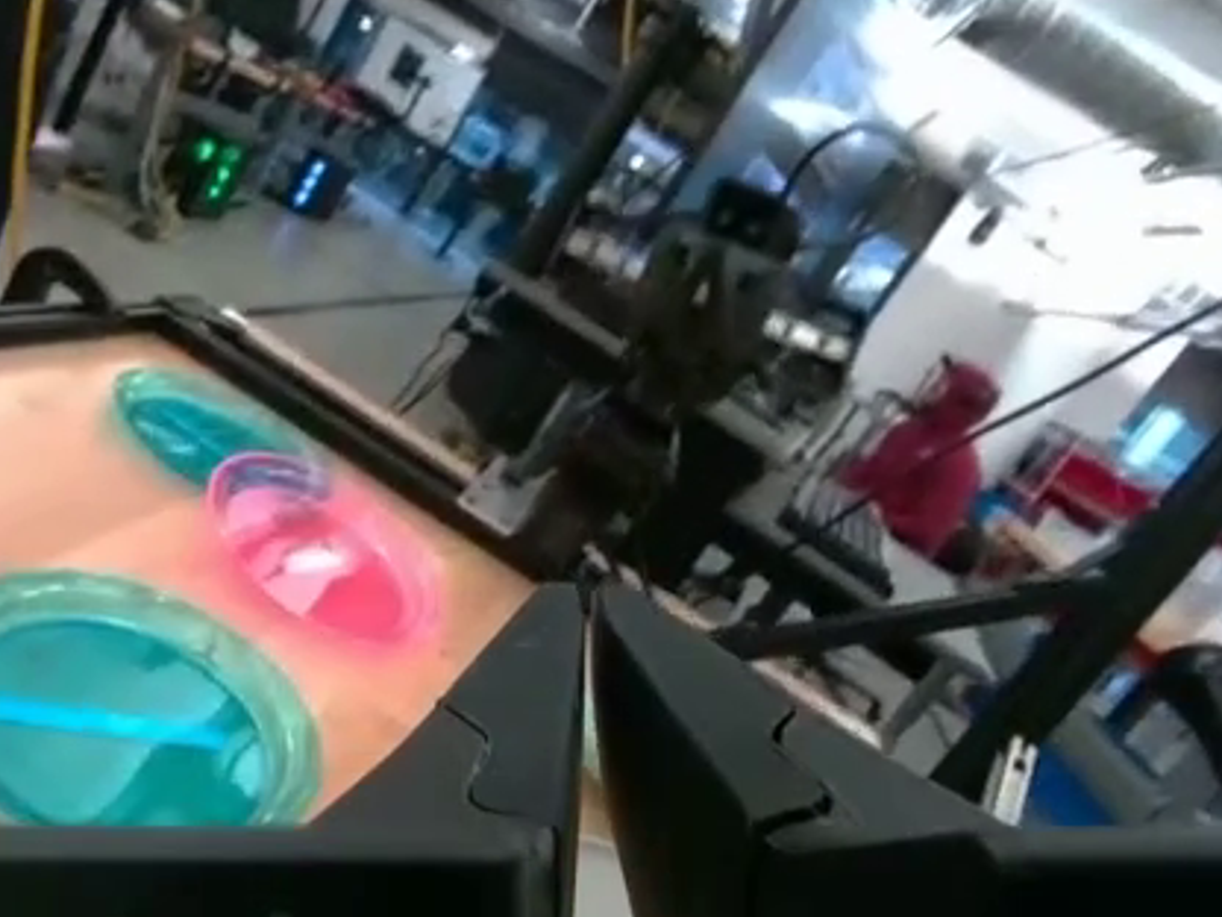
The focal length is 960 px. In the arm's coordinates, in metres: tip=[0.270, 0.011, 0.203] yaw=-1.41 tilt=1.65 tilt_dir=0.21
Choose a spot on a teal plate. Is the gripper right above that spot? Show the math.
Teal plate: at (118, 715)
Spot straight below the gripper: below the image
Gap right in the image ≈ -0.059 m
Gap up in the image ≈ 0.232 m
Image right, in the arm's axes = (cos(yaw), sin(yaw)) = (cos(-1.41), sin(-1.41)) = (0.160, -0.987)
Image up, in the arm's axes = (-sin(yaw), cos(yaw)) = (0.987, 0.160)
Move = gap right × image right + gap up × image up = -0.059 × (0.160, -0.987) + 0.232 × (0.987, 0.160) = (0.220, 0.095) m
Goal = tip + move = (0.270, 0.011) + (0.220, 0.095) = (0.490, 0.106) m
Distance to move = √(0.220² + 0.095²) = 0.240 m
Lined up (within 0.02 m)? 0.240 ≥ 0.02, so no
